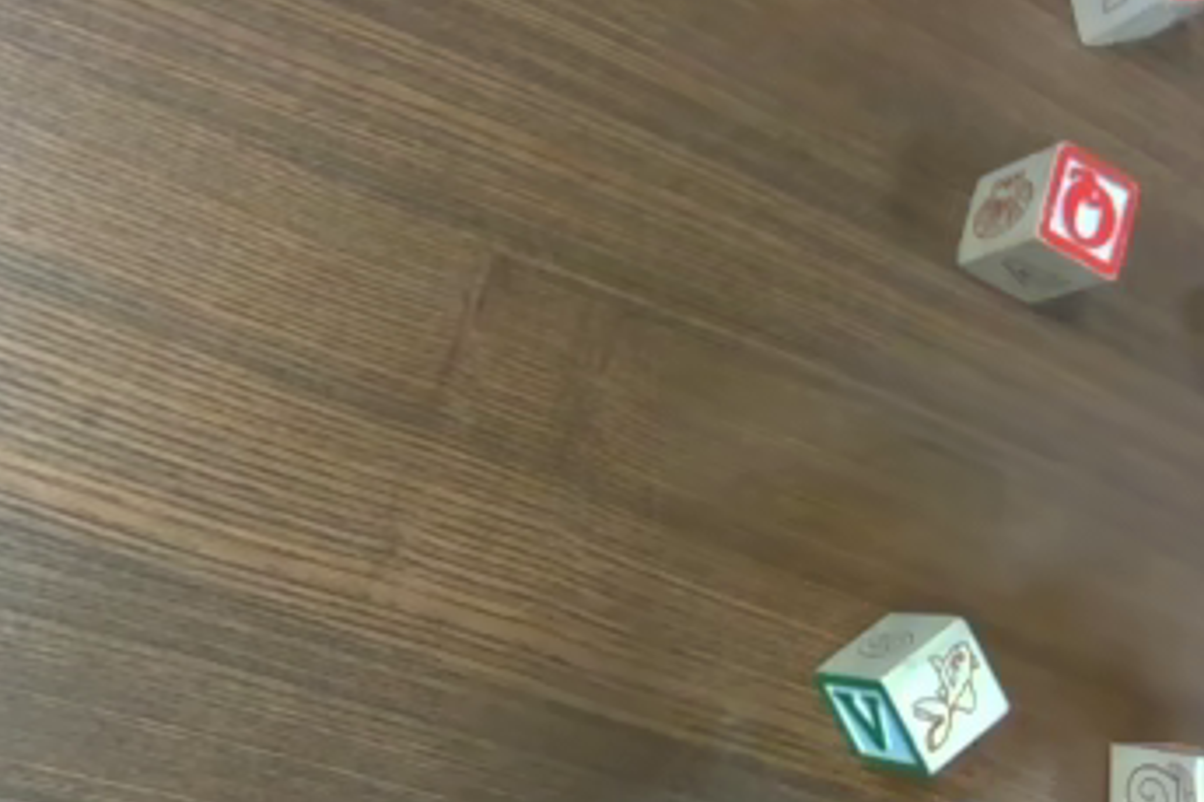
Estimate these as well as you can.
Estimate the green-faced cube located at (x=911, y=691)'s real width, not how big it looks in the image. Use a full sentence. The green-faced cube located at (x=911, y=691) is approximately 4.0 cm in width.
depth from camera for the green-faced cube located at (x=911, y=691)
Use a full sentence. In this image, the depth of the green-faced cube located at (x=911, y=691) is roughly 28.5 cm.
